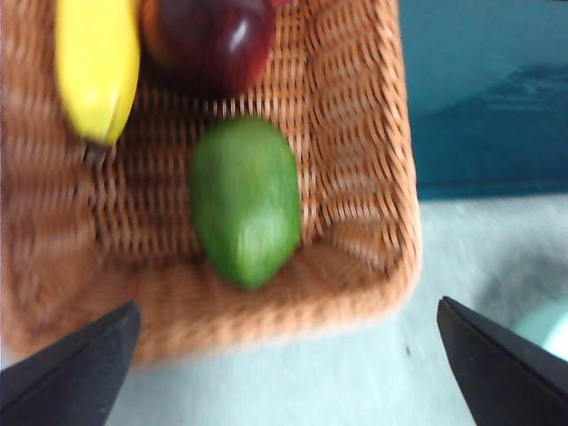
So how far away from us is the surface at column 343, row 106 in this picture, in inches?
9.0 in

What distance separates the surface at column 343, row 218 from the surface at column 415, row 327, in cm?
10.2 cm

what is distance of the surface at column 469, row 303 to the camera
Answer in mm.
289 mm

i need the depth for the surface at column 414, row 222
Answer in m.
0.207 m

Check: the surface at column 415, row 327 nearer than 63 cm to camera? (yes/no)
yes

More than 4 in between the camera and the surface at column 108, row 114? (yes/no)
yes

